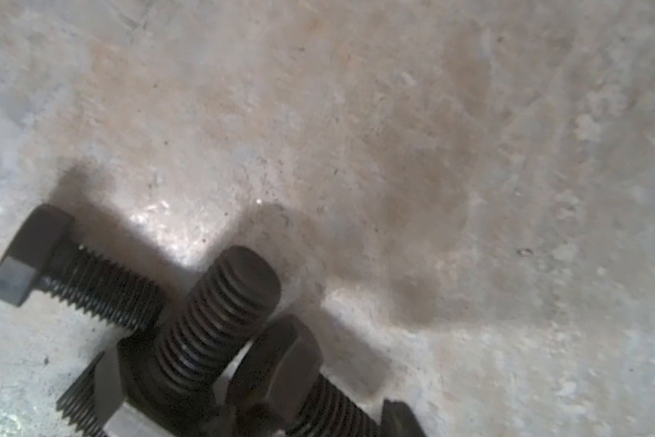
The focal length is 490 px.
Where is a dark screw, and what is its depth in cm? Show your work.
Pixel: (46, 261)
Edges: (10, 243), (152, 325)
Apparent span = √((152 − 10)² + (325 − 243)²) = 164 px
True span ≈ 3.2 cm
Distance = focal length × true span / apparent span = 490 × 3.2 / 164 = 9.6 cm
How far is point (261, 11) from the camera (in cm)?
9.2
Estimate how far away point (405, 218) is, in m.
0.10
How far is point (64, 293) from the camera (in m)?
0.10
